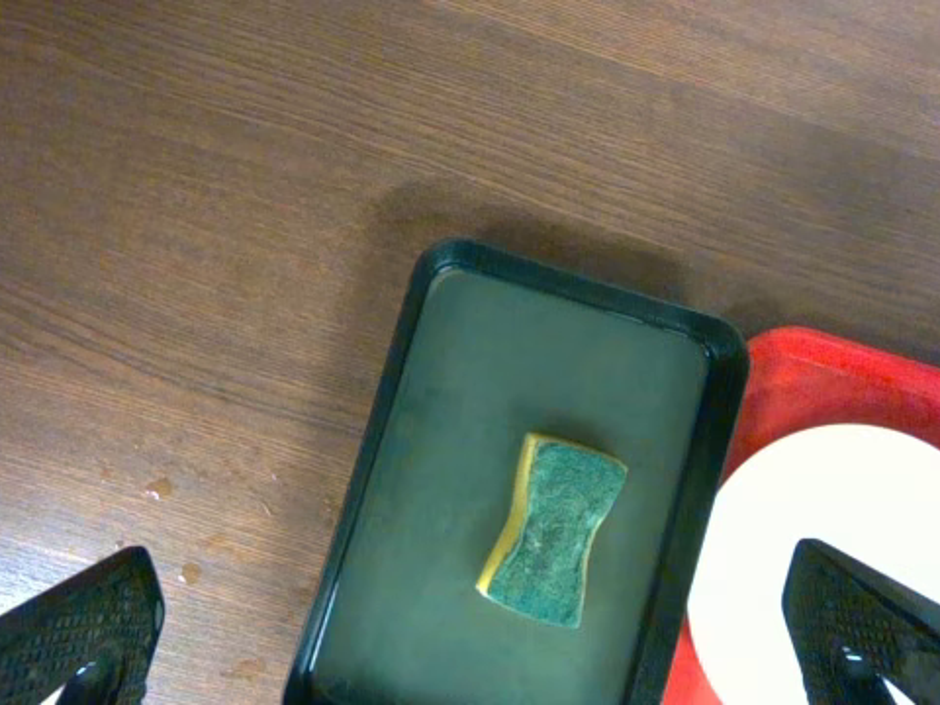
[request] How far must the jaws travel forward to reach the level of the red tray at <825, 380> in centimeters? A rough figure will do.
[reply] approximately 27 centimetres
[request] To center the gripper on the white plate at <848, 486>, go left or right?
[reply] right
[request] Along the approach direction, how far must the gripper still advance to reach the sponge at <568, 478> in centimeters? A rough figure will do.
[reply] approximately 21 centimetres
[request] What forward distance along the approach axis separates the fingertips from the white plate at <848, 486> in centimeters? A rough figure will do.
[reply] approximately 23 centimetres
[request] Where does the sponge at <568, 478> sit laterally compared with the fingertips in centimeters? A rough figure will do.
[reply] right: 5 centimetres
[request] Horizontal alignment with the red tray at <825, 380> requires moving which way, left or right?
[reply] right
